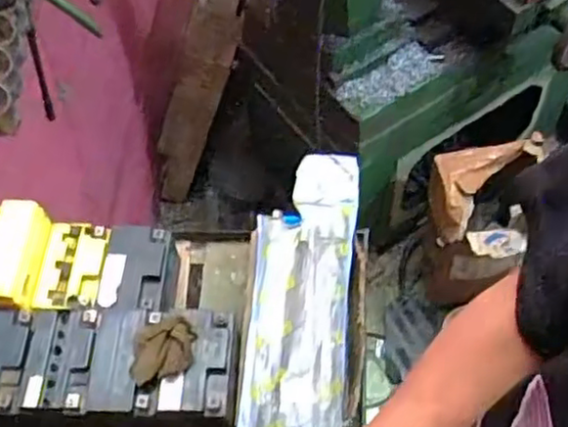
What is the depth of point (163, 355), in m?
0.68
